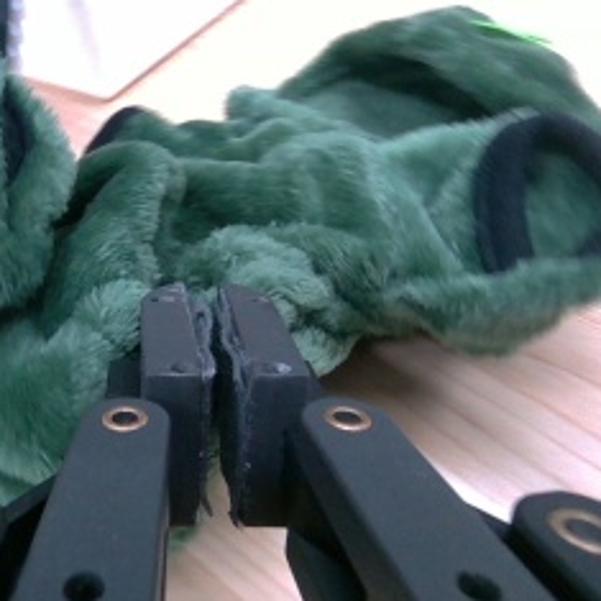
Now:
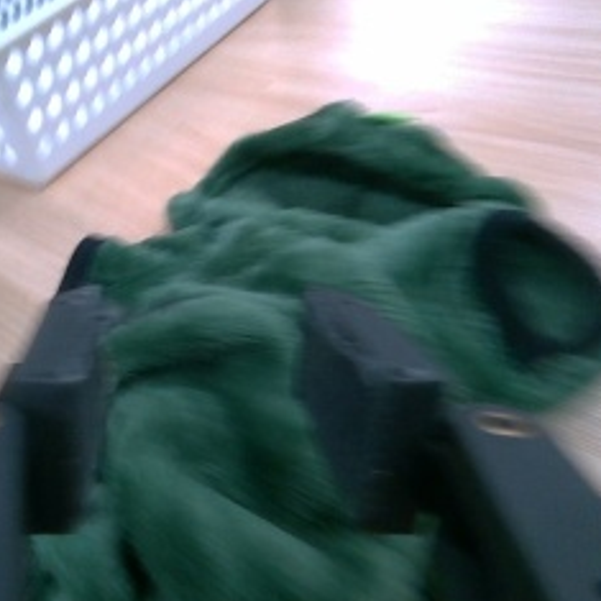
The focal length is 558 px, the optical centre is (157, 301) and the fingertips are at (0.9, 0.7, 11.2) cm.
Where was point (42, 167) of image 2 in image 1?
[110, 83]
